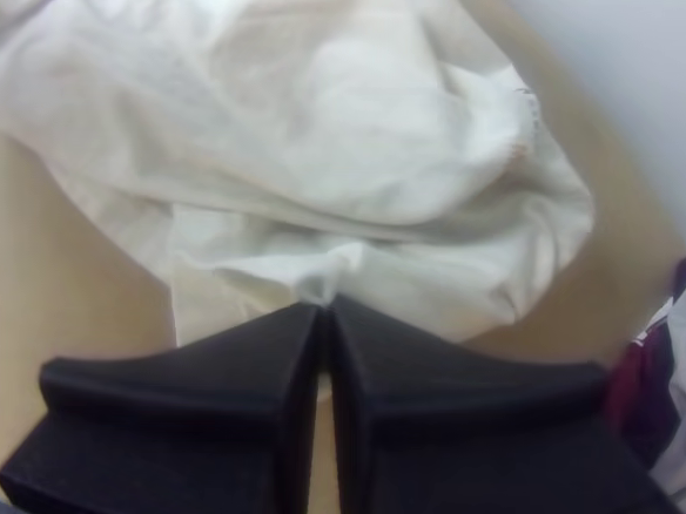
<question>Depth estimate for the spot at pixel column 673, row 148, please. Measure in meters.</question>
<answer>I'd estimate 0.363 m.</answer>
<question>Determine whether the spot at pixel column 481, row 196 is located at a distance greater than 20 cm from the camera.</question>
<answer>no</answer>
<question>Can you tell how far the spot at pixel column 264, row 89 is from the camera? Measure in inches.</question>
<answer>6.4 in.</answer>
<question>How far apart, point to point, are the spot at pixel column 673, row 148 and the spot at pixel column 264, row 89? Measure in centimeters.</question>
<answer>The distance is about 49.3 cm.</answer>
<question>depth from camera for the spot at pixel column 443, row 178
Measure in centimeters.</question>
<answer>15.2 cm.</answer>
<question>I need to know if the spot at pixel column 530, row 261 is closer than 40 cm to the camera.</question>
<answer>yes</answer>
